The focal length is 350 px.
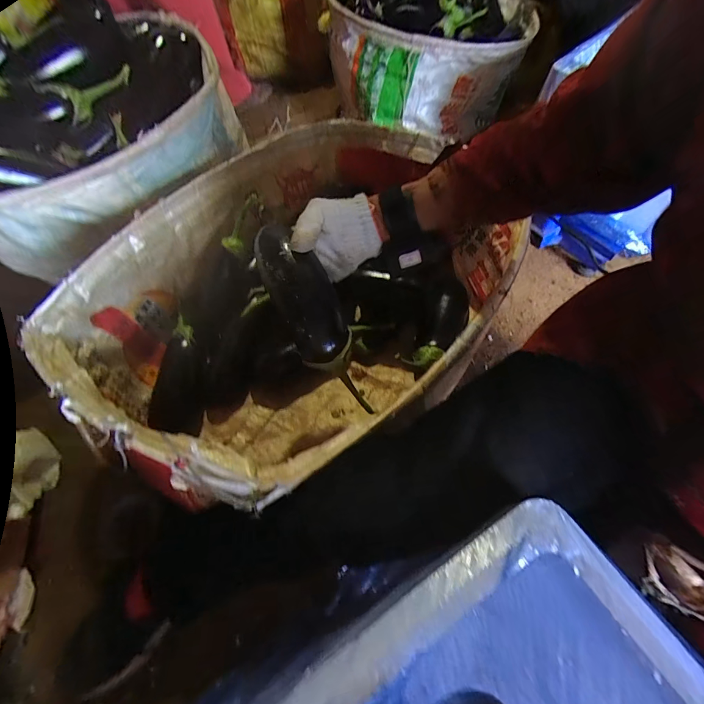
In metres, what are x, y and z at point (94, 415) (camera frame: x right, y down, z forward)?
(-0.246, 0.060, 0.335)

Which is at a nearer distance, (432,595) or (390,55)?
(432,595)

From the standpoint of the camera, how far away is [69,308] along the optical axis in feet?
1.549

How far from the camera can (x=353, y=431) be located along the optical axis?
1.106ft

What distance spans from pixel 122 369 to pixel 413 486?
0.506 meters

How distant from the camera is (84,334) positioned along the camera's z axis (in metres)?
0.492

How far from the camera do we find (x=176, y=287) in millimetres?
639

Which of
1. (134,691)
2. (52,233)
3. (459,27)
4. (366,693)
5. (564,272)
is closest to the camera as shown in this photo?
(366,693)

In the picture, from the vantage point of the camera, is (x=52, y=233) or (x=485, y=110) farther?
(x=485, y=110)

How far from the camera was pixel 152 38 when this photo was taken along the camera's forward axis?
0.589 metres

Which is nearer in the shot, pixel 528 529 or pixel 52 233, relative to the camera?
pixel 528 529

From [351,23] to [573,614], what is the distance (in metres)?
1.117

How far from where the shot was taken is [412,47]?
2.571ft

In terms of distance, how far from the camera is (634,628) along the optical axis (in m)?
0.204

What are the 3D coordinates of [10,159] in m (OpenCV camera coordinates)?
(-0.506, -0.285, 0.518)

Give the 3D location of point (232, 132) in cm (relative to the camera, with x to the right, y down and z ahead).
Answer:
(-23.3, -42.8, 68.4)

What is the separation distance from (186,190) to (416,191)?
405 millimetres

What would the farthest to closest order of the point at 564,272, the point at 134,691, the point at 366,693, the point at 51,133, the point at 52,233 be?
1. the point at 564,272
2. the point at 52,233
3. the point at 51,133
4. the point at 134,691
5. the point at 366,693

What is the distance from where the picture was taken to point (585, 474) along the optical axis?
28.6 centimetres

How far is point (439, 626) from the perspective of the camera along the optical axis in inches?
8.25

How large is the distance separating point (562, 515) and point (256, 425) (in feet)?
1.575

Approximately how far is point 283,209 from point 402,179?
0.810 ft

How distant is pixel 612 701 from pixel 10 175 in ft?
2.870
